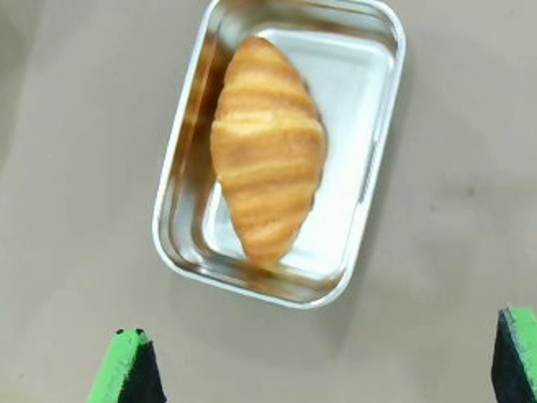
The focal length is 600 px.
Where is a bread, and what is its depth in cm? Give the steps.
Position in the image: (269, 135)
Edges: (242, 248), (289, 61)
Apparent size = √((289 − 242)² + (248 − 61)²) = 193 px
Real size ≈ 12.2 cm
Depth = focal length × real size / apparent size = 600 × 12.2 / 193 = 37.9 cm
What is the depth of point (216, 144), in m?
0.359
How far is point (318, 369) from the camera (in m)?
0.385
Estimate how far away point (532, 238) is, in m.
0.358
